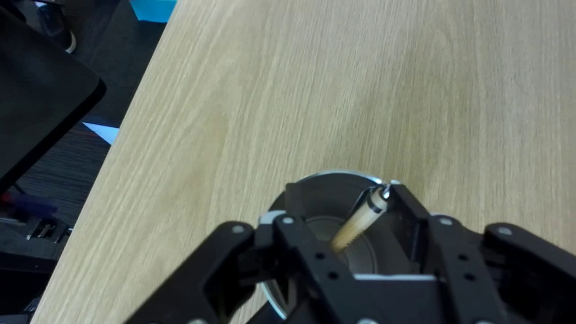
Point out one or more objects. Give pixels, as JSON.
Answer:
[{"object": "pen", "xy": [359, 223]}]

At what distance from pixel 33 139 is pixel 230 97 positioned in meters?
0.190

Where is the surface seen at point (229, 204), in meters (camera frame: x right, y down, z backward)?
(-0.052, 0.036, -0.290)

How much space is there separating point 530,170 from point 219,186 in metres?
0.279

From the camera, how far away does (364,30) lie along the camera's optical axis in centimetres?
35.7

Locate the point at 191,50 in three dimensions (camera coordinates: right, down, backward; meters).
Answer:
(-0.104, -0.121, -0.353)

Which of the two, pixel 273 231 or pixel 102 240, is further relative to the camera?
pixel 102 240

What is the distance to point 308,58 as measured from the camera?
345 millimetres

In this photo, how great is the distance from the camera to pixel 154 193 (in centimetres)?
29.6

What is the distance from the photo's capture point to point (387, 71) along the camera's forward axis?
1.104ft

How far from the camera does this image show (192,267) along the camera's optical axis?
0.097m

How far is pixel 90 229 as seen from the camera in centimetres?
28.6

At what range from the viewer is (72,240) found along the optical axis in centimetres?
28.4

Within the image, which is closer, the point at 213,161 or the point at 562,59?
the point at 213,161

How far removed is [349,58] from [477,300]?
30.3 centimetres

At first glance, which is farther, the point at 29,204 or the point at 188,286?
the point at 29,204

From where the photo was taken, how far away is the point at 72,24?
135.6 cm

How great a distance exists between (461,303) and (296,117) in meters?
0.259
